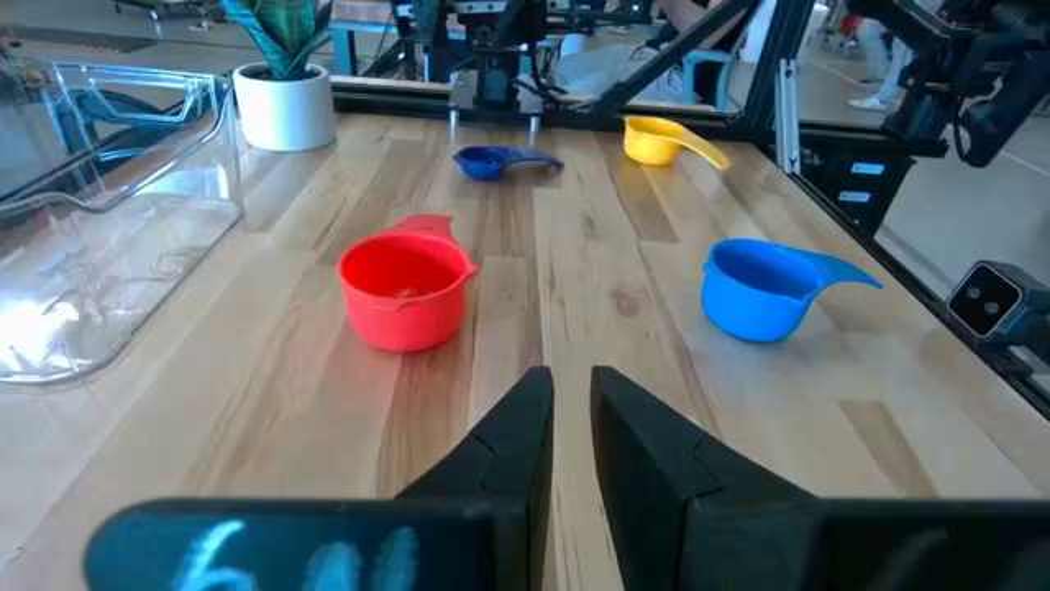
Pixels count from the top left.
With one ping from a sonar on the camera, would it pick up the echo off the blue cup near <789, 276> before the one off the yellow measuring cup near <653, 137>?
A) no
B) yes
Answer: B
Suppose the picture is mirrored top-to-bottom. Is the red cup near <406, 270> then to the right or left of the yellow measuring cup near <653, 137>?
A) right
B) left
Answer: B
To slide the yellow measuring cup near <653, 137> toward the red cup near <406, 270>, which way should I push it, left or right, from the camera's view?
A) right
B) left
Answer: B
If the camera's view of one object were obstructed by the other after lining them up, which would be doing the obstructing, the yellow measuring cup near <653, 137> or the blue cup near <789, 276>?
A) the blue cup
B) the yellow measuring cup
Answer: A
